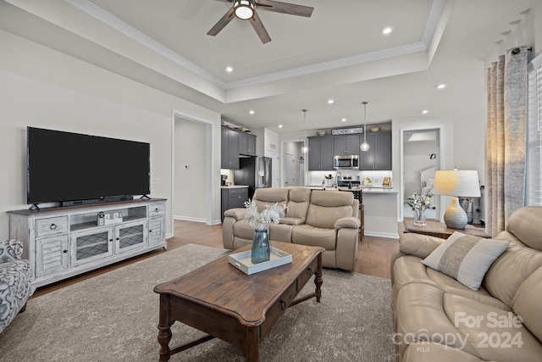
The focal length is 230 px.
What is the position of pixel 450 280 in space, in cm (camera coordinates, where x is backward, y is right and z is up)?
(-165, 128, -71)

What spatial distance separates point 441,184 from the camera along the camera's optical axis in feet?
8.20

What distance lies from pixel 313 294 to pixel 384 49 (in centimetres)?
351

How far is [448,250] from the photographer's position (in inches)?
70.8

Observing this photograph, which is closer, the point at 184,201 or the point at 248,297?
the point at 248,297

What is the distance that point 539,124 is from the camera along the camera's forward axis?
7.02 feet

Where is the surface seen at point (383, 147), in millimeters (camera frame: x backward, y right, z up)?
(-6621, 3204, 943)

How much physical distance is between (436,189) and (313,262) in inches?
64.3

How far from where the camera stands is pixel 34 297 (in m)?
2.27

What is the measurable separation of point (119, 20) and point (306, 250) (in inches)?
137

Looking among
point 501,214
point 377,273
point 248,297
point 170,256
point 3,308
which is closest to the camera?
point 248,297

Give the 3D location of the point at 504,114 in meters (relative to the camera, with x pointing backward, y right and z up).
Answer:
(-2.37, 2.38, 0.67)

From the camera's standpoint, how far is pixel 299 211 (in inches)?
144

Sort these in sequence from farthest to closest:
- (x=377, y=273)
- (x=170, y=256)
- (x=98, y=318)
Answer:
(x=170, y=256) → (x=377, y=273) → (x=98, y=318)

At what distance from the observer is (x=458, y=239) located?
1845 millimetres

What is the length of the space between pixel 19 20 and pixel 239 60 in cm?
252

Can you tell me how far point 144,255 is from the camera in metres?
3.55

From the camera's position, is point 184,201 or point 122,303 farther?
point 184,201

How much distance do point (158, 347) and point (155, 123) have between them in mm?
3613

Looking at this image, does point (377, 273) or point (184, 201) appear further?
point (184, 201)

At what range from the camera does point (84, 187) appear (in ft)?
9.92

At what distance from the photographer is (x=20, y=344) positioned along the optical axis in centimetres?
164

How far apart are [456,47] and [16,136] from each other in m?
5.23
